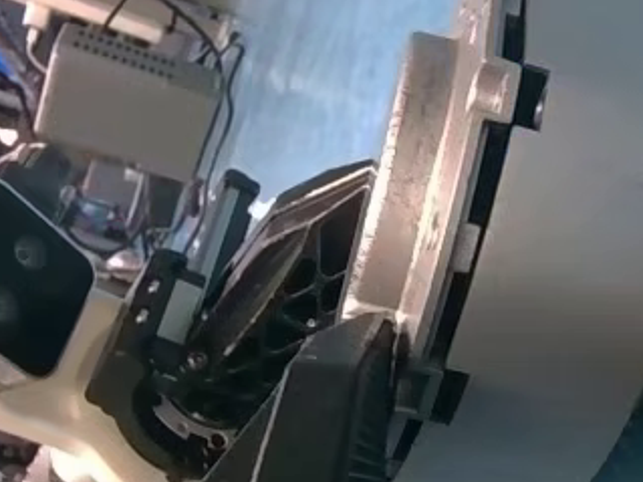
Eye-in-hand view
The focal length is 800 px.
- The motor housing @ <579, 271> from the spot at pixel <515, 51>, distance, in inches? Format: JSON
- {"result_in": 1.2}
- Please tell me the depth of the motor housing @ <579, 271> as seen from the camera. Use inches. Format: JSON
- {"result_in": 3.4}
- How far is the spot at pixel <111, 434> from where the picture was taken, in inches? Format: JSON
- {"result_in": 8.0}
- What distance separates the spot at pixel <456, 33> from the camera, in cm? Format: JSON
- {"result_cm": 11.5}
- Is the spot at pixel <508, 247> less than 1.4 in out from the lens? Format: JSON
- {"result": false}
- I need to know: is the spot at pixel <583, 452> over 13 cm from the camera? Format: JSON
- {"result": false}
